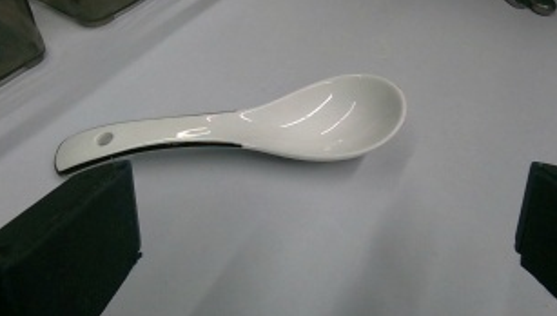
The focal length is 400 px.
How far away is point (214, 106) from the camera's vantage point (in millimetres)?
179

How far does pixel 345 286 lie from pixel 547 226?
7.4 centimetres

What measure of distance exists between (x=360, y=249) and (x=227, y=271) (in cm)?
4.8

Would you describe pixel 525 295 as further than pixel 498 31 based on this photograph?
No

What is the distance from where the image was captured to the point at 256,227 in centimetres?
14.5

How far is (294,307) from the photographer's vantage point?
0.422 feet

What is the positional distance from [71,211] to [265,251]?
8.2cm

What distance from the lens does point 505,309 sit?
135 mm

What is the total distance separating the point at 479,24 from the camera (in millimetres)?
245

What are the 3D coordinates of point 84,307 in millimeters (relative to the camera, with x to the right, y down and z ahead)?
(-35, 27, 72)

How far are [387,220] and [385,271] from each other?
0.021 metres

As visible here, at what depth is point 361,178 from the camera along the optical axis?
163 millimetres

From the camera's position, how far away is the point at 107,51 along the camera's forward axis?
0.193 metres

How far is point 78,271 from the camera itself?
0.070 metres

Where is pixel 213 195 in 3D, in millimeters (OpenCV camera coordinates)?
(-25, 14, 151)

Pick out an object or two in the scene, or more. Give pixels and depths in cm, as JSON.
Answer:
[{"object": "white spoon", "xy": [271, 124], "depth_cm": 16.0}]

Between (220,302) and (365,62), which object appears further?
(365,62)

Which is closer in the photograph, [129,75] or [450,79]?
[129,75]
